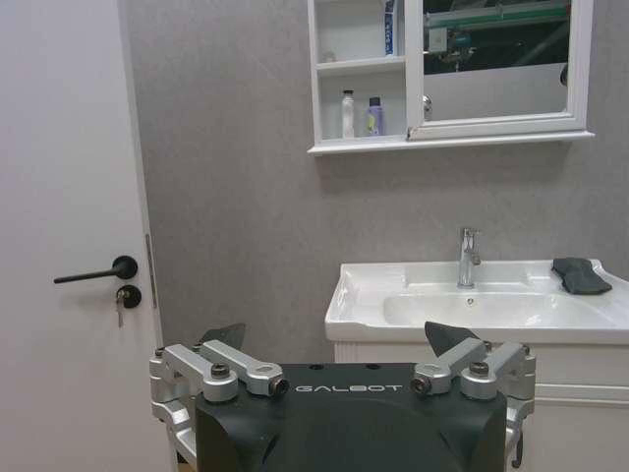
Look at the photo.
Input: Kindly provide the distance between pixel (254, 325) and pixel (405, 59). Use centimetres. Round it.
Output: 99 cm
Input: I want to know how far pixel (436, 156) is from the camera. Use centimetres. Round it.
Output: Close to 119 cm.
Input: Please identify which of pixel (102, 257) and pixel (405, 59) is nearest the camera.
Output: pixel (102, 257)
